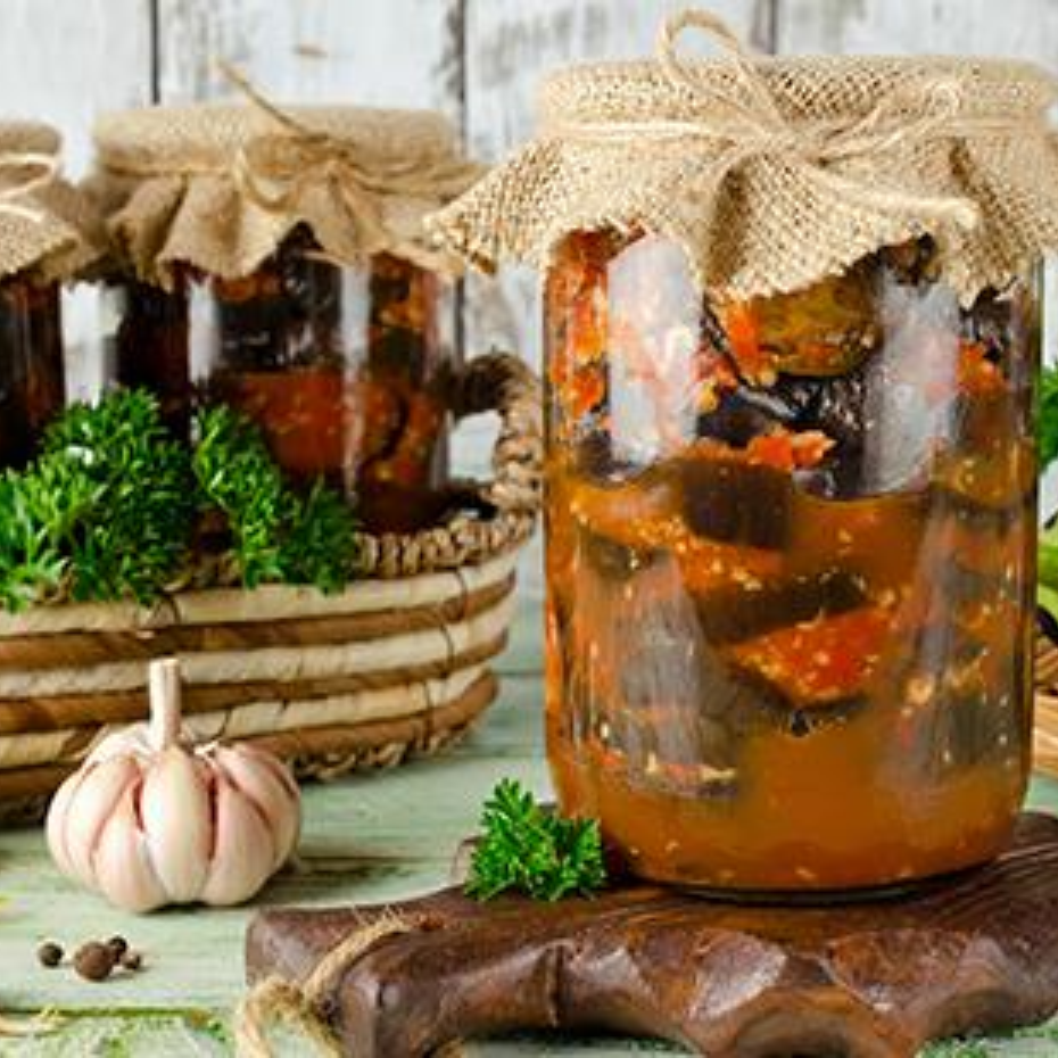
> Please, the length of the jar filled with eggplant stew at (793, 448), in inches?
7 inches
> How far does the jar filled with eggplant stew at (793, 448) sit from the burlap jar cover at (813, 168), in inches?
2 inches
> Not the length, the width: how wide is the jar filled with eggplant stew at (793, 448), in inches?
4 inches
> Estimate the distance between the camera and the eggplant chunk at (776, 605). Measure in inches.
33 inches
